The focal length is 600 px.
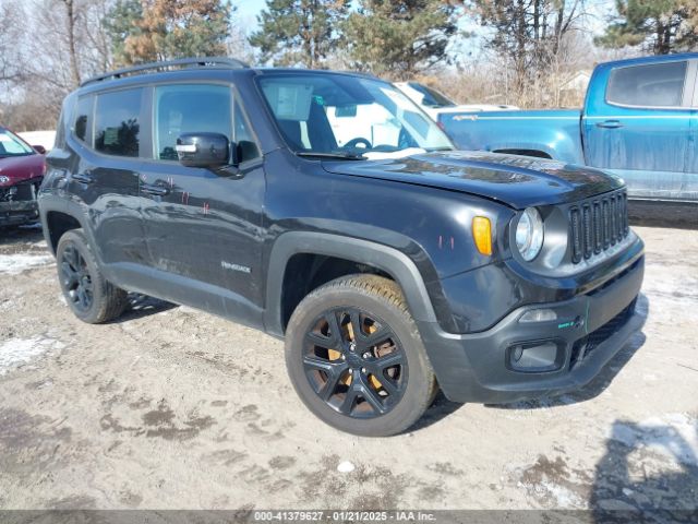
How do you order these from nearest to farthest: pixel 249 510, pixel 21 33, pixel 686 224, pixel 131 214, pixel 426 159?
1. pixel 249 510
2. pixel 426 159
3. pixel 131 214
4. pixel 686 224
5. pixel 21 33

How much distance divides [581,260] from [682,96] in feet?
15.8

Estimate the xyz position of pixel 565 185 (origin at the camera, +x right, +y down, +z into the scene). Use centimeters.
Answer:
(102, -36, 281)

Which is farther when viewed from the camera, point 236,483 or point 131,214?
point 131,214

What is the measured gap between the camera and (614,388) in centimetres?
340

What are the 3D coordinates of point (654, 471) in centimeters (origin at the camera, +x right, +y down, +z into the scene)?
(136, 93, 264)

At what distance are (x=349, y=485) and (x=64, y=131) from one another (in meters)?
3.71

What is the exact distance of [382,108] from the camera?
3.91 m

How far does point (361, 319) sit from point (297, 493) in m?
0.84

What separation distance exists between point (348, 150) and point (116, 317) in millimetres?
2635

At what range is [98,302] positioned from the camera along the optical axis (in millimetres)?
4574

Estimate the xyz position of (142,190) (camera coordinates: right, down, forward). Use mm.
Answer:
(-1317, -455, 3793)

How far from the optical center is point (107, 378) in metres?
3.82

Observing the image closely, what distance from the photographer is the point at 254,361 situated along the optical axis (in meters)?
3.97

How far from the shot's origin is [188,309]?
16.6ft

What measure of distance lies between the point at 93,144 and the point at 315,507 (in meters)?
3.19

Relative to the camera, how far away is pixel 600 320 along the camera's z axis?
8.94 feet

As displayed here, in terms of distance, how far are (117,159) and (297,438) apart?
232cm

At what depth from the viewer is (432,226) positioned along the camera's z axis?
252 cm

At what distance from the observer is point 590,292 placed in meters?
2.69

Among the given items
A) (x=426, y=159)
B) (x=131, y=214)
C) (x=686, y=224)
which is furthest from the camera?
(x=686, y=224)

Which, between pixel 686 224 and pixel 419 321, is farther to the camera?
pixel 686 224

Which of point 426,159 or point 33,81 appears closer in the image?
point 426,159
